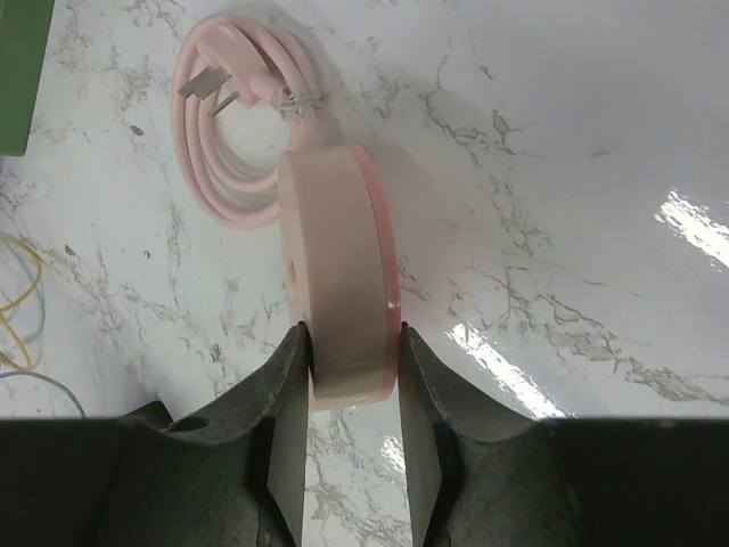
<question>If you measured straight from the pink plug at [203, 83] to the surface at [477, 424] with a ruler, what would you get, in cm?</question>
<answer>21.7cm</answer>
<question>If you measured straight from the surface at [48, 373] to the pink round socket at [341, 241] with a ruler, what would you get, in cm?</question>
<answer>39.8cm</answer>
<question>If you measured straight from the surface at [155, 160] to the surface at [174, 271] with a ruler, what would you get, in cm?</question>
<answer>7.2cm</answer>
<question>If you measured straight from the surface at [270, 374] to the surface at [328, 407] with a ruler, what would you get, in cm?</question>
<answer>5.3cm</answer>
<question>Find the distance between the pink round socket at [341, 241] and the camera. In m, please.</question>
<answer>0.136m</answer>
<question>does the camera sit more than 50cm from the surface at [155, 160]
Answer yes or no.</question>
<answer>no</answer>
